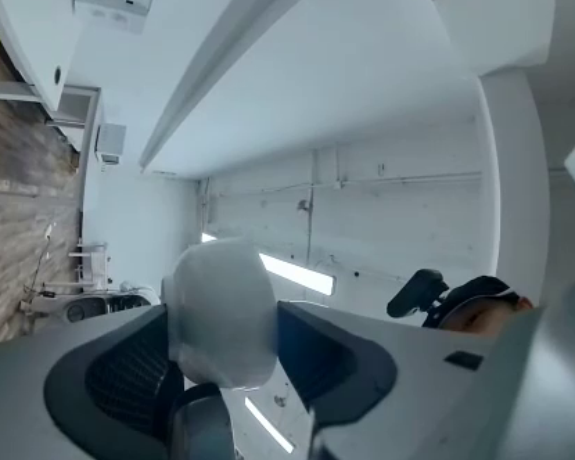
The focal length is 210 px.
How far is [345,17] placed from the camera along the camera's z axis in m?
0.567

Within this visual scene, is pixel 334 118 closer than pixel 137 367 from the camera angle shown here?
No

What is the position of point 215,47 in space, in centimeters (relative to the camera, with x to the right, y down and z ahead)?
(-33.1, -97.8, 81.9)

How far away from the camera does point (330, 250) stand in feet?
8.188

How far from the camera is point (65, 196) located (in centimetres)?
203.1

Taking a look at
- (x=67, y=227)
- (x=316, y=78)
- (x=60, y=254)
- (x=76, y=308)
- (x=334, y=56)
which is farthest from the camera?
(x=67, y=227)

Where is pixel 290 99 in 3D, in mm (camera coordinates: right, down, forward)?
(56, -843, 1219)

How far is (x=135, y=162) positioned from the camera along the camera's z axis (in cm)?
317.4

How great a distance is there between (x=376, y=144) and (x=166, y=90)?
6.250 ft

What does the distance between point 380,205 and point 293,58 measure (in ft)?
5.303

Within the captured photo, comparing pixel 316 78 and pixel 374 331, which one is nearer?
pixel 374 331

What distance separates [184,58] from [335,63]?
2.790 ft

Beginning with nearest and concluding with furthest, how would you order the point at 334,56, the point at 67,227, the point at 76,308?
the point at 334,56 < the point at 76,308 < the point at 67,227

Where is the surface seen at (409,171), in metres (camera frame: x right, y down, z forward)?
(1.079, -0.471, 1.750)

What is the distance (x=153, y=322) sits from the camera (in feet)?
0.278

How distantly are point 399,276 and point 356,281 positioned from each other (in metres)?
0.489

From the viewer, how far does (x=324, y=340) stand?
84 millimetres

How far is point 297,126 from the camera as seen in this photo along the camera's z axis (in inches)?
66.45

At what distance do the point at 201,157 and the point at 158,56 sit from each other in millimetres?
1937

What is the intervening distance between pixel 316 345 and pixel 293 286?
291.8 centimetres

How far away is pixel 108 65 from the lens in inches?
28.43

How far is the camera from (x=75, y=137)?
160.5 cm

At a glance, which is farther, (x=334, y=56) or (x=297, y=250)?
(x=297, y=250)
